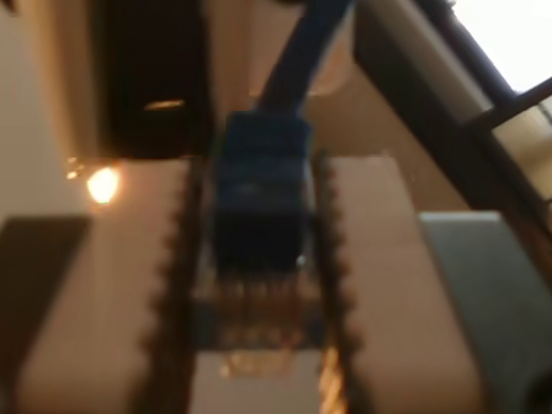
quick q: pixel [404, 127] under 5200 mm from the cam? yep
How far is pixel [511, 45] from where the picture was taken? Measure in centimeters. 257.1 cm
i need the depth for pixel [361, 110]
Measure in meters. 2.476 m
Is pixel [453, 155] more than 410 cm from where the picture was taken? nope
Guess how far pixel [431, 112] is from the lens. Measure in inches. 99.8 in
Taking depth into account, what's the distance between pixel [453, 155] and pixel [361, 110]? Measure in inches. 12.3 in
